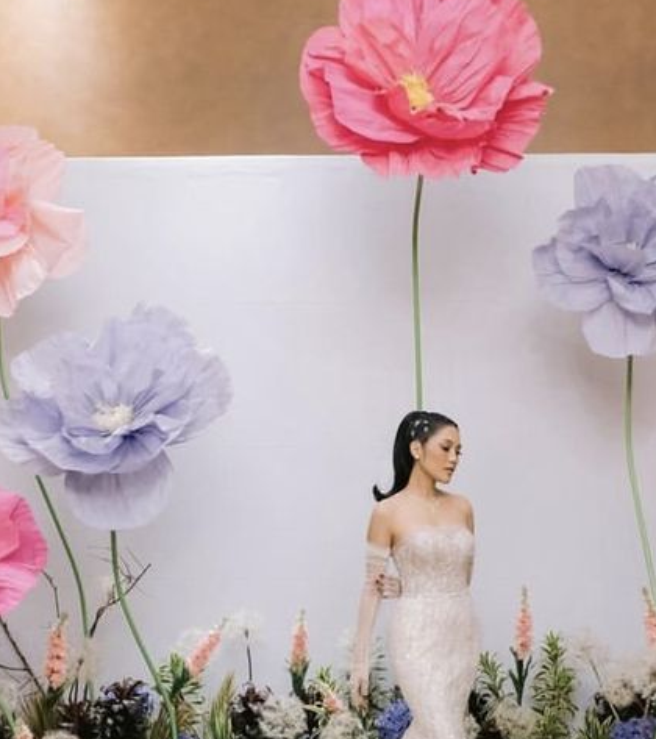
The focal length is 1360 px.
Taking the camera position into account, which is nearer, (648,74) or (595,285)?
(595,285)

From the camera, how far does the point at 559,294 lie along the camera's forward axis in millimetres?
4069

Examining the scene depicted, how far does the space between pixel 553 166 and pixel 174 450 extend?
1568 millimetres

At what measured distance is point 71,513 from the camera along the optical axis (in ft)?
15.0

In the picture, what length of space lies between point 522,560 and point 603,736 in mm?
611

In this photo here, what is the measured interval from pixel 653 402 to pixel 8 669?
2272 millimetres

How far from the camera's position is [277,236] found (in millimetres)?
4512

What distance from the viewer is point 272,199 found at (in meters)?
4.51

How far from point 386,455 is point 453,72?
127 cm

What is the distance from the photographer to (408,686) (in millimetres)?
3803

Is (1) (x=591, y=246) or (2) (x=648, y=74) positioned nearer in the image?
(1) (x=591, y=246)

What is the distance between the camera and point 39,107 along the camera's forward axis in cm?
551

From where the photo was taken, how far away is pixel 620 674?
406 centimetres

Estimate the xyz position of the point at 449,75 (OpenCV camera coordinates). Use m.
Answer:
(0.35, -0.84, 3.91)

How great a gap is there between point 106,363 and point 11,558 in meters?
0.61

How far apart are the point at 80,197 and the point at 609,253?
175 centimetres

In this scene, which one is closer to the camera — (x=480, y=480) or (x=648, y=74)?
(x=480, y=480)

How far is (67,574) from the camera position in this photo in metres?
4.55

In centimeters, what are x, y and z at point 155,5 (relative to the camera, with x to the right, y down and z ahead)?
(-69, -146, 549)

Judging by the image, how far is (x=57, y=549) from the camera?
179 inches

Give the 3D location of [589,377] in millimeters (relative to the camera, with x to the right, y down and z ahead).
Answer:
(861, 26, 4449)
